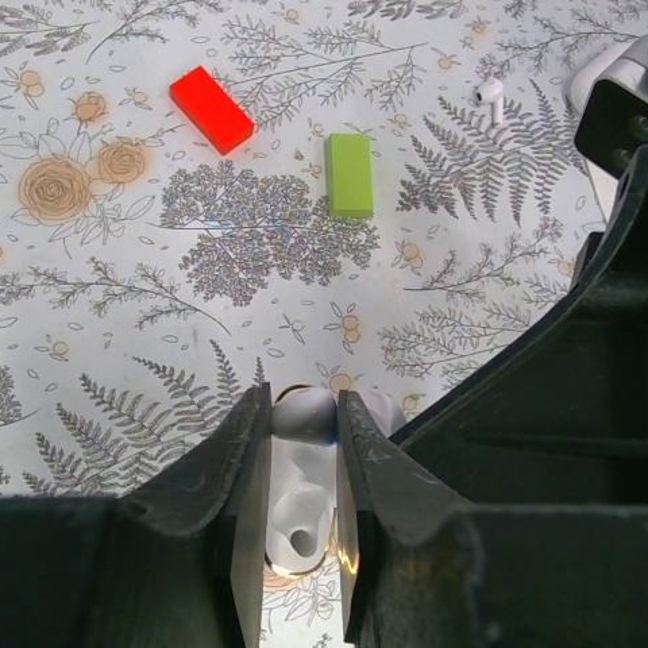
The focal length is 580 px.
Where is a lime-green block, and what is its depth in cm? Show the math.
Pixel: (348, 174)
Endpoints: (347, 133), (351, 218)
Size in the image = √((351 - 347)² + (218 - 133)²) = 85 px
Real size ≈ 5.4 cm
Depth = focal length × real size / size in the image = 580 × 5.4 / 85 = 36.8 cm
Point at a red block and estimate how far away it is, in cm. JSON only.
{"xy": [212, 110], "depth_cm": 34.6}
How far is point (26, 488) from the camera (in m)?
0.30
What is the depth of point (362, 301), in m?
0.35
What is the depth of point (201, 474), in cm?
8.9
